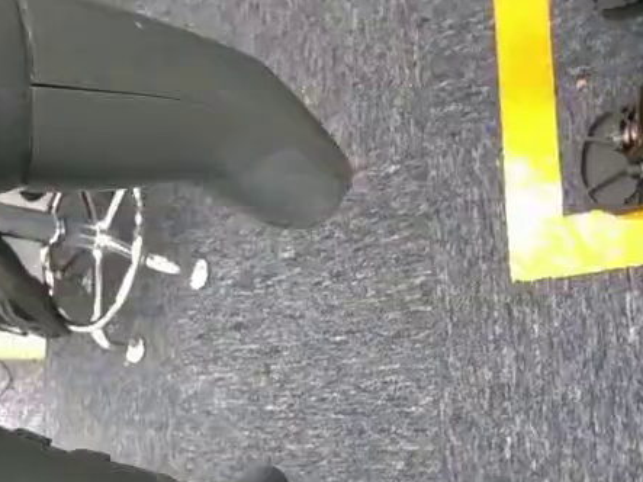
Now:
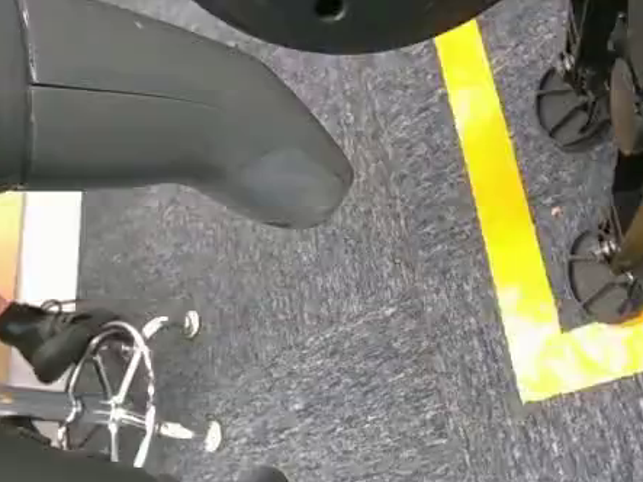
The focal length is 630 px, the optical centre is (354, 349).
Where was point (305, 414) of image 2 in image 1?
[294, 263]
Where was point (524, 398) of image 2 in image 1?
[514, 276]
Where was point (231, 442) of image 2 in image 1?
[217, 282]
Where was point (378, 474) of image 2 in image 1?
[359, 331]
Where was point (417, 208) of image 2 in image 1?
[435, 58]
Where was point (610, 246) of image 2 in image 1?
[631, 134]
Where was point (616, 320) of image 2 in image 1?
[620, 210]
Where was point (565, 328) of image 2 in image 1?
[567, 212]
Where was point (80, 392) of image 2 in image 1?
[64, 213]
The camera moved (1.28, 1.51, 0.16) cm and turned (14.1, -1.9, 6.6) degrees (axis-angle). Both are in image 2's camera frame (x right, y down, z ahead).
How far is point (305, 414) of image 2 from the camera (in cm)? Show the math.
Match in image 1: (294, 263)
Lens distortion: small
Corrected for the turn = (294, 263) rotated by (-14.1, 1.9, -6.6) degrees = (315, 425)
Disparity in y = 425 - 414 = 11 px
Pixels from centre = 425 - 349 = 76 px
Depth = (focal length · move down - pixels from centre · move ahead) / disparity = (630 · 1.51 - 76 · 0.16) / 11 = (951.3 - 12.16) / 11 = 939.14 / 11 = 85.4 cm
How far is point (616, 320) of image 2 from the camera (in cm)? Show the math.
Match in image 1: (620, 210)
Lens distortion: small
Corrected for the turn = (620, 210) rotated by (-14.1, 1.9, -6.6) degrees = (628, 336)
Disparity in y = 336 - 320 = 16 px
Pixels from centre = 336 - 349 = -13 px
Depth = (focal length · move down - pixels from centre · move ahead) / disparity = (630 · 1.51 - (-13) · 0.16) / 16 = (951.3 - (-2.08)) / 16 = 953.38 / 16 = 59.6 cm
